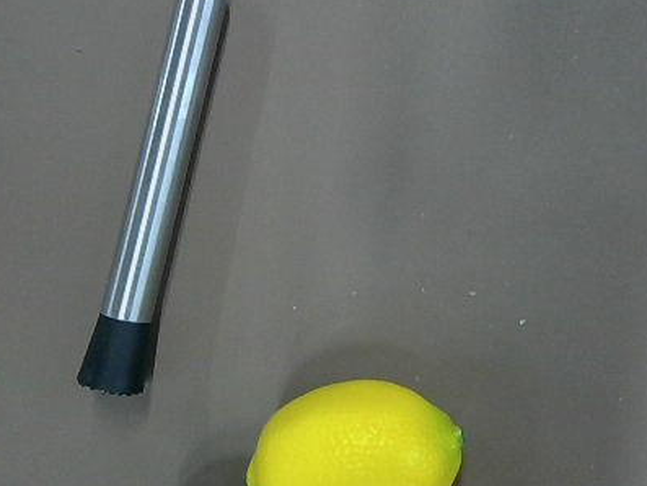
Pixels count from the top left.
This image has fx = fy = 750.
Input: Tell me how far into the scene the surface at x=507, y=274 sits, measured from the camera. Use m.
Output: 0.335 metres.
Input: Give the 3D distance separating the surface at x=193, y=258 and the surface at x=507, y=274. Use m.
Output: 0.155 metres.
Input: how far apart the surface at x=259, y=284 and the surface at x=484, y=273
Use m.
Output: 0.109 metres.
